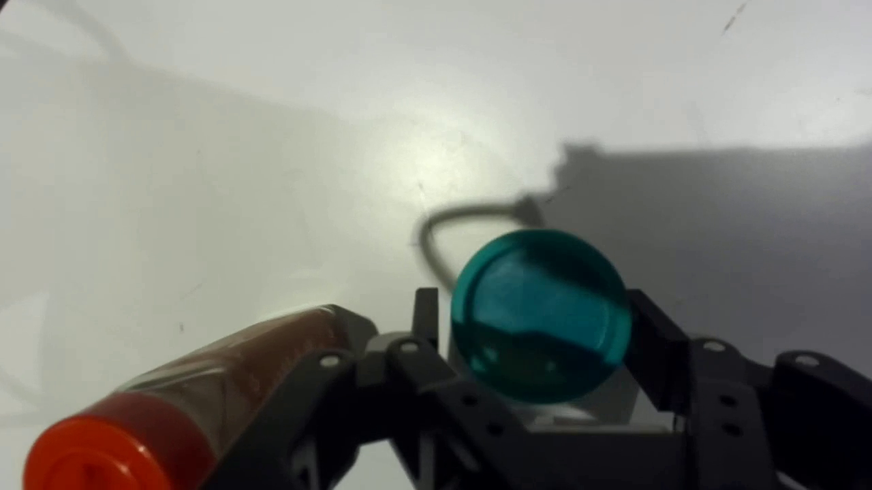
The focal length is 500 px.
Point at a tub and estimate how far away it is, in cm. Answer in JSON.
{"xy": [542, 316], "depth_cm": 14.3}
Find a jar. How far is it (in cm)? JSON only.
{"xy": [198, 399], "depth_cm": 13.1}
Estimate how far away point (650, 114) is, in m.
0.178
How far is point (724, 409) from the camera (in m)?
0.093
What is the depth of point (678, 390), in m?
0.126
